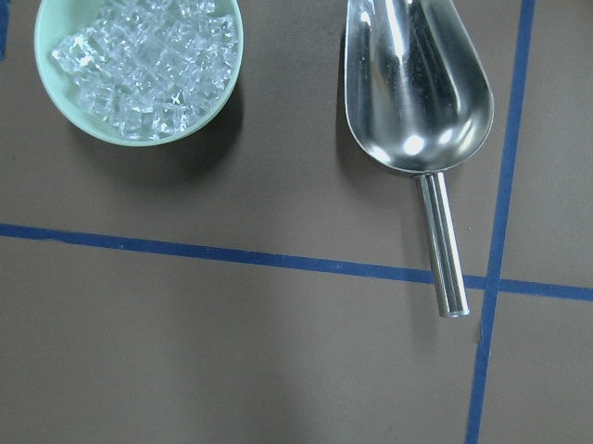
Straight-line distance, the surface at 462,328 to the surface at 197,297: 20.7 cm.
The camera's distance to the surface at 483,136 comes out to 28.1 cm.
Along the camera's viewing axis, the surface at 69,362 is 33.8 cm out.
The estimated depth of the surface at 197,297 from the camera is 33.5 cm.
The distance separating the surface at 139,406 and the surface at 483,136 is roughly 32.4 cm.
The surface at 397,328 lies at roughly 33.2 cm from the camera.
